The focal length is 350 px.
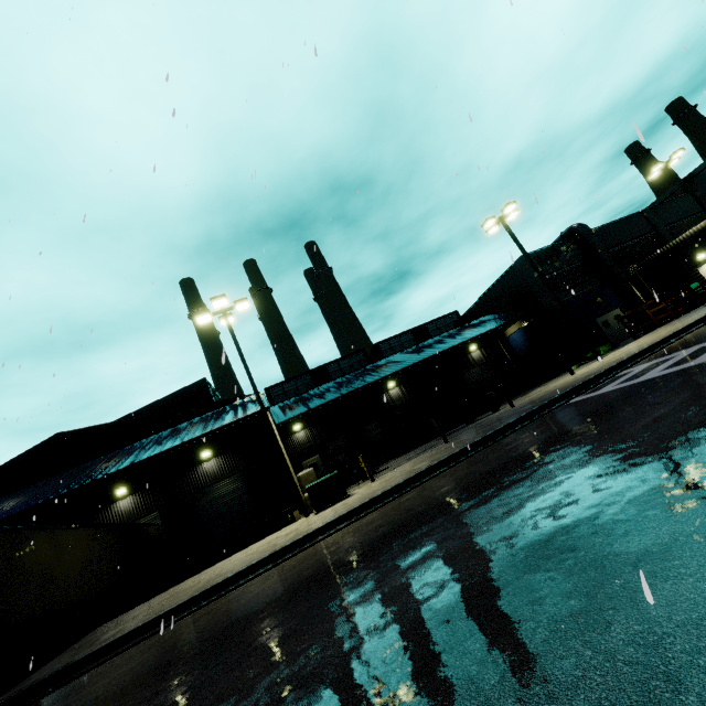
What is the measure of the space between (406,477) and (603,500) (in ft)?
25.6

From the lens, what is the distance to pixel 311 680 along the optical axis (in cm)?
310

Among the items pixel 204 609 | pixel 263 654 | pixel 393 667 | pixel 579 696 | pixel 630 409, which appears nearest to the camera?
pixel 579 696

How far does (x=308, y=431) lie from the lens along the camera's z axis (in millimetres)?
29953

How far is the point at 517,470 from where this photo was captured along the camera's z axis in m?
6.52

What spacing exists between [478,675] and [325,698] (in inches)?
51.4

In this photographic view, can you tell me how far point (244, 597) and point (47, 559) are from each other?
8778 mm

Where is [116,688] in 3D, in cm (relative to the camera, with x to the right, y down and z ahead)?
(-373, 529, 556)

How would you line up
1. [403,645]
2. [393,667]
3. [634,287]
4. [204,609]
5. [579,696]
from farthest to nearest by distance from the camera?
1. [634,287]
2. [204,609]
3. [403,645]
4. [393,667]
5. [579,696]

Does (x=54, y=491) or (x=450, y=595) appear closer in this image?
(x=450, y=595)

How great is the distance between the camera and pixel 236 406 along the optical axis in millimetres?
21938

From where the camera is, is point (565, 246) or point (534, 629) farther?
point (565, 246)

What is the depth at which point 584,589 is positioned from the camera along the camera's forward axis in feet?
8.27

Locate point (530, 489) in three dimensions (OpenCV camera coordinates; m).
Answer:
(2.60, 2.00, 5.18)

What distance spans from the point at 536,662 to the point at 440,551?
254 centimetres

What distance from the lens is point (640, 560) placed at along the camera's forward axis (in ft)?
8.28

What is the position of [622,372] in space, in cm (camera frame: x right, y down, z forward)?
(946, 68, 1238)

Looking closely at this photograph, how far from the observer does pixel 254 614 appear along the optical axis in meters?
5.80

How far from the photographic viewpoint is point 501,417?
48.8 feet

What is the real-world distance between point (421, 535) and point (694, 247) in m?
33.5

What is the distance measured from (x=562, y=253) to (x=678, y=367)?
89.8ft

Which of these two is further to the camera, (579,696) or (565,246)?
(565,246)

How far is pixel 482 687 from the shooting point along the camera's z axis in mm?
2117
